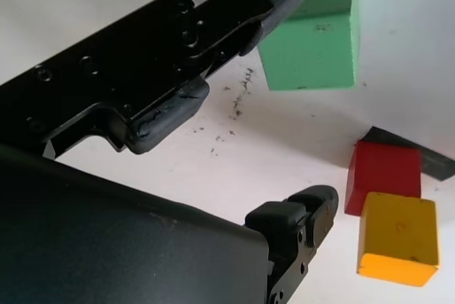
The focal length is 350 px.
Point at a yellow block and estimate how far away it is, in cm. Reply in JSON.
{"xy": [397, 245], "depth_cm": 22.5}
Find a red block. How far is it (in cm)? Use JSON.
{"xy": [384, 168], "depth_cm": 26.6}
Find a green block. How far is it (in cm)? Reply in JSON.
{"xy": [309, 53], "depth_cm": 17.5}
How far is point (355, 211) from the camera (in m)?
0.278
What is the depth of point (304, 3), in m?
0.168
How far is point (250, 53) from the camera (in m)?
0.252
